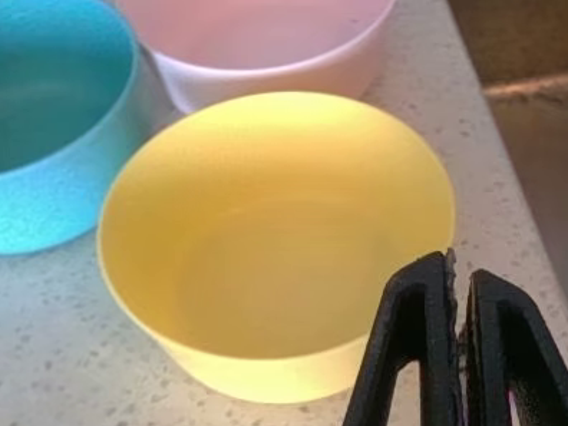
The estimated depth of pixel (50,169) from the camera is 13.7 inches.
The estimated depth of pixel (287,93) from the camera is 14.2 inches.
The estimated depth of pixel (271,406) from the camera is 12.7 inches.
